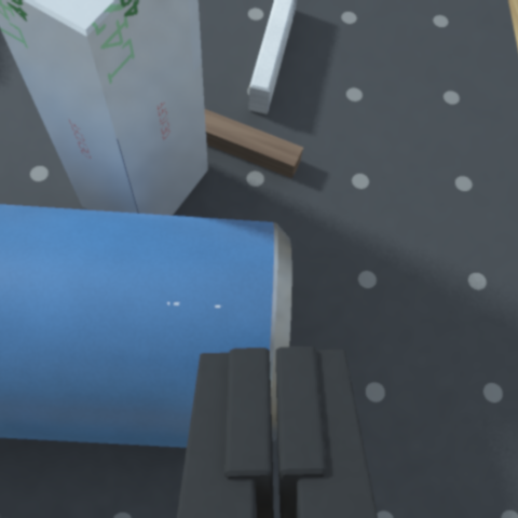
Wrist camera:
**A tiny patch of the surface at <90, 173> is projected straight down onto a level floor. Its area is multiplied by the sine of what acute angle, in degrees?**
around 0°

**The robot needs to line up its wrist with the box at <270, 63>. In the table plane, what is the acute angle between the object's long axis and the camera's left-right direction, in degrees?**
around 77°

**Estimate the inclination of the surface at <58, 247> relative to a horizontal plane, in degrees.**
around 20°

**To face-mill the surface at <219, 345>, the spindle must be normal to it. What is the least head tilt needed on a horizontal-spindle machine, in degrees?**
around 70°

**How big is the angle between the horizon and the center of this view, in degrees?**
around 67°

